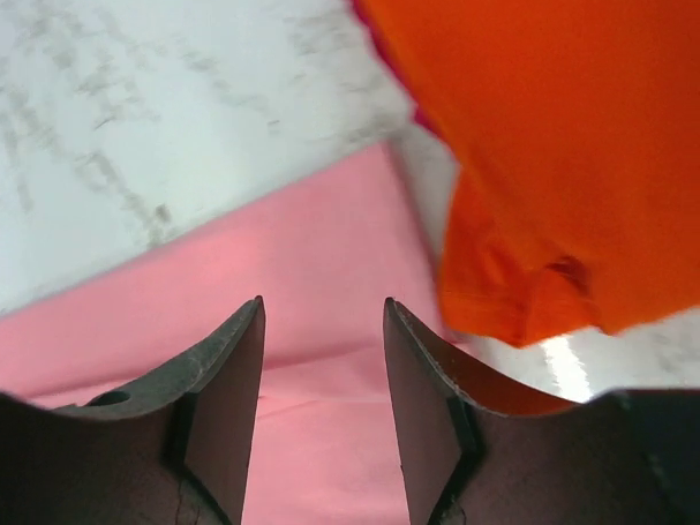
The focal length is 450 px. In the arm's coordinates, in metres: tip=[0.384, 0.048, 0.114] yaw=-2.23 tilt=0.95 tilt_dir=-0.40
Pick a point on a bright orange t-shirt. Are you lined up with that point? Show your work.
Bright orange t-shirt: at (555, 80)
Spot straight below the gripper: (388, 294)
Error right in the image: about 0.078 m
Error up in the image: about 0.086 m
Image right, in the arm's axes = (cos(yaw), sin(yaw)) = (cos(-2.23), sin(-2.23)) = (-0.612, -0.790)
Image up, in the arm's axes = (-sin(yaw), cos(yaw)) = (0.790, -0.612)
Move = error right * image right + error up * image up = 0.078 * (-0.612, -0.790) + 0.086 * (0.790, -0.612) = (0.020, -0.114) m
New position = tip + move = (0.384, 0.048) + (0.020, -0.114) = (0.404, -0.066) m
Length of the move = sqrt(0.020^2 + (-0.114)^2) = 0.116 m
Lined up (within 0.02 m)? 0.116 >= 0.02, so no
